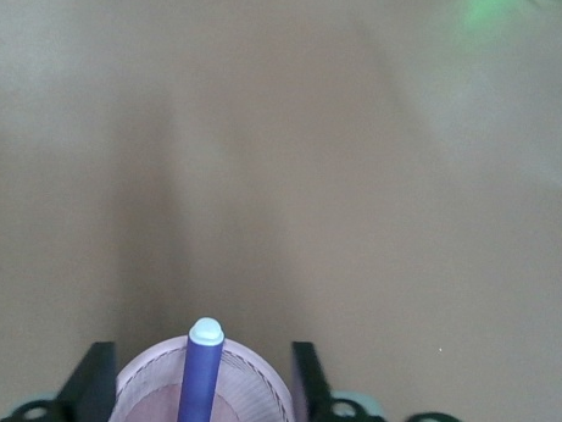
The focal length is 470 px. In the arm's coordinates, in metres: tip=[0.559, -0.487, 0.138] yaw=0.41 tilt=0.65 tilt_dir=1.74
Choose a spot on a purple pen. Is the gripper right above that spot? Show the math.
Purple pen: pixel (200, 401)
Where the gripper would land: (189, 385)
Offset right in the image ≈ 0.005 m
Offset up in the image ≈ -0.006 m
Image right, in the arm's axes = (cos(yaw), sin(yaw)) = (cos(0.41), sin(0.41)) = (0.917, 0.399)
Image up, in the arm's axes = (-sin(yaw), cos(yaw)) = (-0.399, 0.917)
Move = offset right · image right + offset up · image up = 0.005 · (0.917, 0.399) + (-0.006) · (-0.399, 0.917) = (0.007, -0.004) m
Goal = tip + move = (0.559, -0.487) + (0.007, -0.004) = (0.566, -0.491) m
Distance to move = √(0.007² + (-0.004)²) = 0.008 m
Lined up (within 0.02 m)? 0.008 < 0.02, so yes
